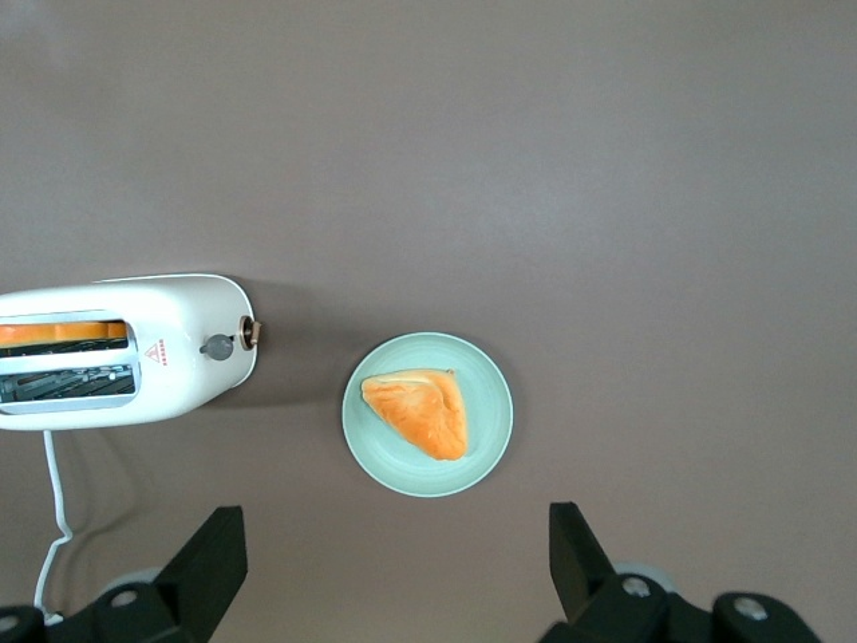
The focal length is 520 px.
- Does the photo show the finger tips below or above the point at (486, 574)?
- Above.
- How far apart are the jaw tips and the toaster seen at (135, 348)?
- About 15.8 inches.
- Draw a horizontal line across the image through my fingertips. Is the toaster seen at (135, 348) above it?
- Yes.
